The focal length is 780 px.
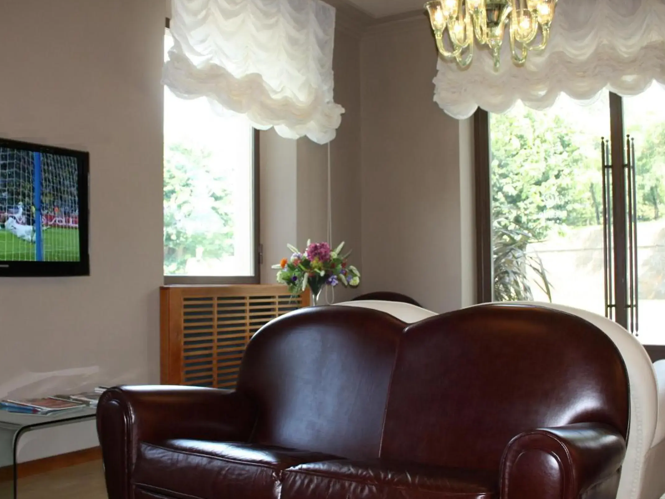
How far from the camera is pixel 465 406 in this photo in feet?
7.59

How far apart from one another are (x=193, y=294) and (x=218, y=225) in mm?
861

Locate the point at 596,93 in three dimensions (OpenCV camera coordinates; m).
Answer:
(1.82, -1.07, 5.44)

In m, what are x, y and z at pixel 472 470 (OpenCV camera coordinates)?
(0.38, 0.60, 2.10)

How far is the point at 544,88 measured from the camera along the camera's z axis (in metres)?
5.58

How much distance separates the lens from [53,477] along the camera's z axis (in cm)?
372

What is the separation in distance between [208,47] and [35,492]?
267cm

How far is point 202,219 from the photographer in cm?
508

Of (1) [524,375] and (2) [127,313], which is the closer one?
(1) [524,375]

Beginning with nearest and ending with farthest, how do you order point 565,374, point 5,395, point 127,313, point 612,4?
point 565,374 < point 5,395 < point 127,313 < point 612,4

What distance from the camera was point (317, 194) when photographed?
19.2 ft

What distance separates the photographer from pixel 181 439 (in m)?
2.35

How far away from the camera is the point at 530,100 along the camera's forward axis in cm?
564

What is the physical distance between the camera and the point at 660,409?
2.42m

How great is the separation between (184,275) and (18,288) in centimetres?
133

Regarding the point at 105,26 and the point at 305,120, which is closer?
the point at 105,26

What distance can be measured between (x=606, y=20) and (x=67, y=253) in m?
3.88

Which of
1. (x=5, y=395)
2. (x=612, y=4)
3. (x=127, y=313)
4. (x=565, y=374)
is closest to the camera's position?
(x=565, y=374)

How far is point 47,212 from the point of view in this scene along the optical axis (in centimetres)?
379

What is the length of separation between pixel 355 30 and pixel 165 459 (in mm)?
4770

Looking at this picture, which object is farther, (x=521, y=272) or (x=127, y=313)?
(x=521, y=272)

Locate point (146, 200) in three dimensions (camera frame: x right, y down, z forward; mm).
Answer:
(-1054, -275, 4393)

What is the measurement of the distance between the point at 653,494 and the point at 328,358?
3.95ft
